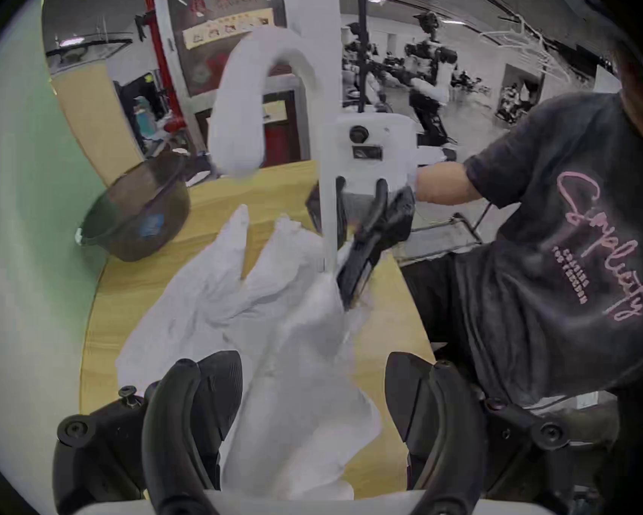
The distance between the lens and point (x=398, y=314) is 34.9 centimeters.
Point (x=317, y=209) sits 17.1 centimeters from the camera.
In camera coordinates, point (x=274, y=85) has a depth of 88.6 centimeters.
